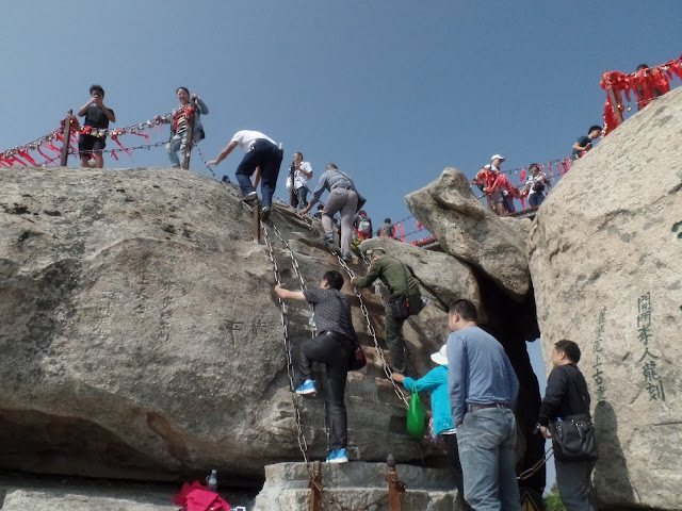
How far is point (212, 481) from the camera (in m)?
6.070
